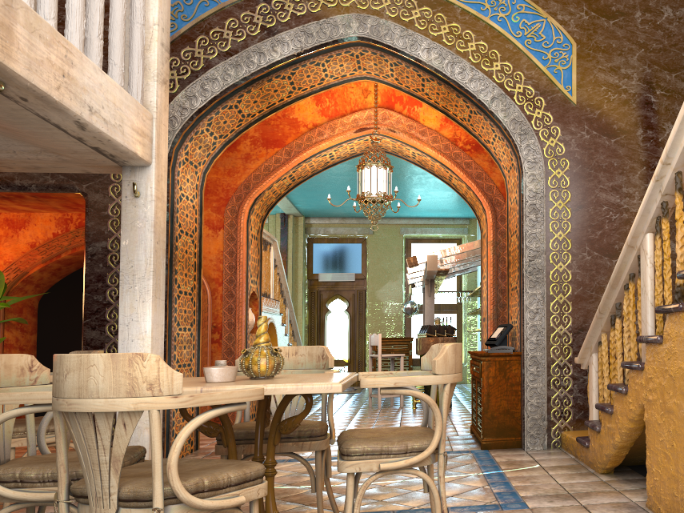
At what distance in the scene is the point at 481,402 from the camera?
722cm

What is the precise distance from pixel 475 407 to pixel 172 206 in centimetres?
399

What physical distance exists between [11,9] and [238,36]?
419 cm

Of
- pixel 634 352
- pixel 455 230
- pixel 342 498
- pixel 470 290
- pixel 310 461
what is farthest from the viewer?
pixel 455 230

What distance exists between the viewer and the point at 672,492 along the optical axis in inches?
148

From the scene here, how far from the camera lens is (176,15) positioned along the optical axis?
25.5ft

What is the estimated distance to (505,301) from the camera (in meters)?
10.2

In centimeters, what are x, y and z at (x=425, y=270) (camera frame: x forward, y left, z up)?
(1284, -153, -25)

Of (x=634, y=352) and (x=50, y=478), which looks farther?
(x=634, y=352)

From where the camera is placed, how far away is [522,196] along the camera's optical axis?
7239mm

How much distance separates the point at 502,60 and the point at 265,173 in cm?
447

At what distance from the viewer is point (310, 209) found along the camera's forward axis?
57.4 feet

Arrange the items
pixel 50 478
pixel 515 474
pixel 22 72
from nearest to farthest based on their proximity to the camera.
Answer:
pixel 50 478, pixel 22 72, pixel 515 474

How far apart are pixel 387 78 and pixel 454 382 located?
18.1 feet

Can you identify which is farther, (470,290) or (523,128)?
(470,290)

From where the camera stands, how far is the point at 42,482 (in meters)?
3.36

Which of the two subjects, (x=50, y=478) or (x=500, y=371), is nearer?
(x=50, y=478)

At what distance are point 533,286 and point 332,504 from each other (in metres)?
3.32

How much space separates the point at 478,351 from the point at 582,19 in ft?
13.0

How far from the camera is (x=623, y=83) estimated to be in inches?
287

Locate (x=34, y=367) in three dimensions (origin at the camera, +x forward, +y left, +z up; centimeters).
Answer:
(398, 151, -58)

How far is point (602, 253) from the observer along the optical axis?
708 cm

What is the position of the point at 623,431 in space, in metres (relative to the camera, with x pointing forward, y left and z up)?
(4.79, -2.11, -1.33)
